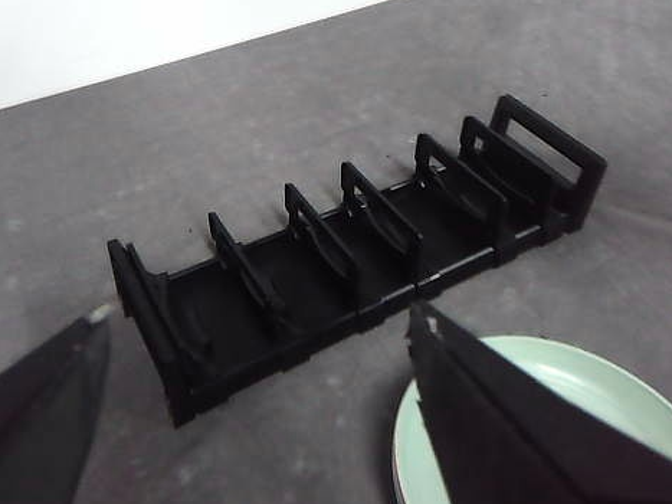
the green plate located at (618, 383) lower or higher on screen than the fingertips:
lower
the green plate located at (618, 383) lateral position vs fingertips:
right: 24.8 centimetres
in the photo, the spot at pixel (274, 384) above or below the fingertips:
below
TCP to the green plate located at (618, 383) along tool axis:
27.2 centimetres
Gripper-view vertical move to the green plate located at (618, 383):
down
